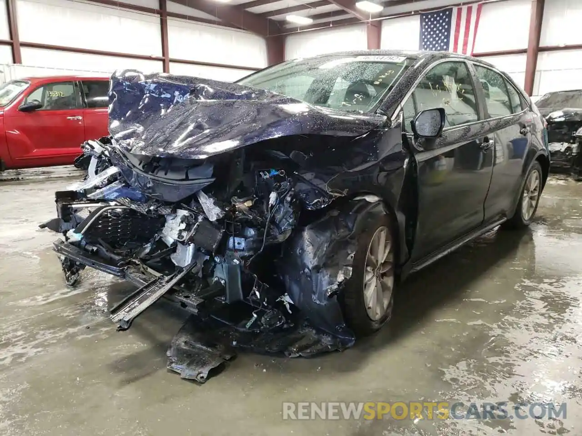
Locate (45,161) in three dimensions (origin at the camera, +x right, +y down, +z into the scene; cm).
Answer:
(-403, -92, 758)

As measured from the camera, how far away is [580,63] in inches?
484

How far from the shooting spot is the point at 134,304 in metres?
2.16

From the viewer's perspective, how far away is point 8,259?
3756 mm

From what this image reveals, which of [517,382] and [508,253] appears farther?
[508,253]

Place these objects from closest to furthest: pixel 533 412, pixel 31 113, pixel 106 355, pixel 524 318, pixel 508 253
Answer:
pixel 533 412 < pixel 106 355 < pixel 524 318 < pixel 508 253 < pixel 31 113

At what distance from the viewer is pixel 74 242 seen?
2730 mm

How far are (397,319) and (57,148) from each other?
691 cm

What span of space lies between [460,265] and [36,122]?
681 cm

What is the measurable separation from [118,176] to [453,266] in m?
2.55

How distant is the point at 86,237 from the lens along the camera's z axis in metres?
2.56

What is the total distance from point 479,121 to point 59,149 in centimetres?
685

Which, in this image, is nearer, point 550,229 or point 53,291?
point 53,291

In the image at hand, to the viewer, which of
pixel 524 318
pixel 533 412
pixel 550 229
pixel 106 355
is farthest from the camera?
pixel 550 229

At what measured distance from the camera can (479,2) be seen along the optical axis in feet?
42.8

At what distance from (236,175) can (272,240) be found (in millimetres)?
341

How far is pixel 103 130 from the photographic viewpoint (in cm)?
812

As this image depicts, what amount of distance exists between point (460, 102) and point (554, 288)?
4.77 ft

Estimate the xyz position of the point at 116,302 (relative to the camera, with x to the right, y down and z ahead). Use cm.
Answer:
(-111, 54, 293)

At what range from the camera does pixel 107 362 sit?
88.1 inches

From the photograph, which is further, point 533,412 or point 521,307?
point 521,307

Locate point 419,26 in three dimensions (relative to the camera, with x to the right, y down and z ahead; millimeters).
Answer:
(4196, -6260, 15070)

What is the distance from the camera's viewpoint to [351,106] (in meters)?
2.63
